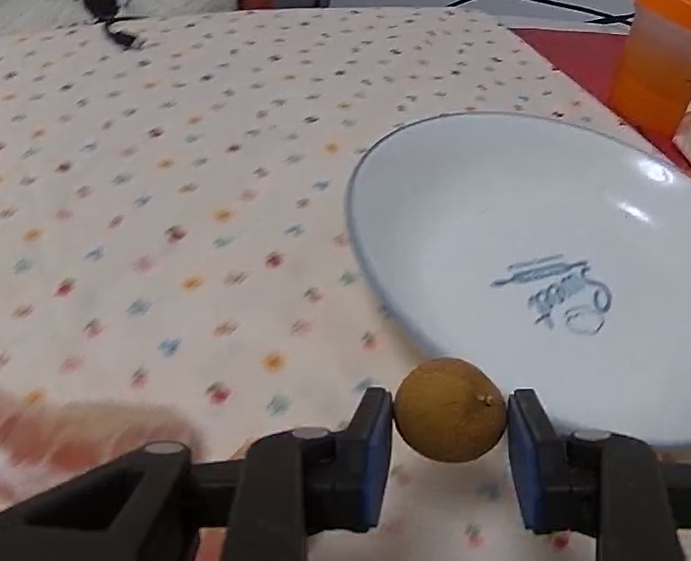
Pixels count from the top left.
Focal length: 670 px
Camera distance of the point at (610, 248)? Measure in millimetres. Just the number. 313
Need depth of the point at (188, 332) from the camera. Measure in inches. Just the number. 9.7
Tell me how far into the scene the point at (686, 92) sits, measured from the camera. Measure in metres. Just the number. 0.424
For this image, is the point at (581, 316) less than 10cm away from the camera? no
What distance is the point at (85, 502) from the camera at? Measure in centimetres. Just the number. 9.0
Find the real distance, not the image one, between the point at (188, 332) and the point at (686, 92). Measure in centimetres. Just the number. 38.2
